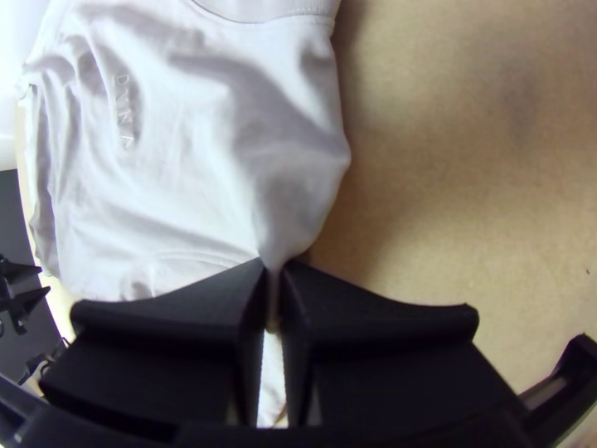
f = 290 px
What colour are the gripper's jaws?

Black

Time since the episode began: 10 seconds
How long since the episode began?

10 seconds

I'm wondering how far the spot at pixel <478, 192> is from the t-shirt at <192, 165>. Reply in plain English.

It comes to 128 mm.

What's the z-distance of the spot at pixel <278, 242> from the camera? Reply in plain English.

Around 104 mm.

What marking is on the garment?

Small, faint raised lettering

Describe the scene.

A close-up view from above shows a gripper with two jaws pinching a piece of fabric, which looks like a garment lying on a flat surface. Part of the surface is bare on the right, and some dark equipment is visible at the left edge.

